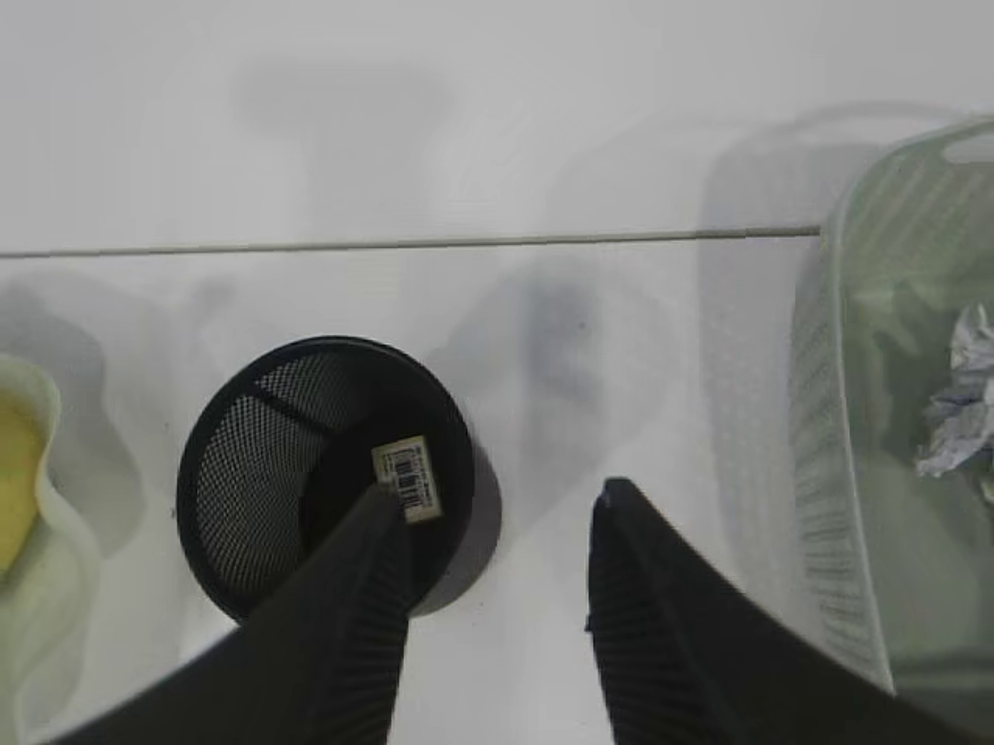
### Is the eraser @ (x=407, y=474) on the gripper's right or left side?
Going by the photo, left.

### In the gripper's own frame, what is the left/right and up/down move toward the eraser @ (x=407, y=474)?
You'd move 1.2 in to the left and 3.8 in down.

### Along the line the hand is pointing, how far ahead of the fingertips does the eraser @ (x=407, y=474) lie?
Close to 5.9 in.

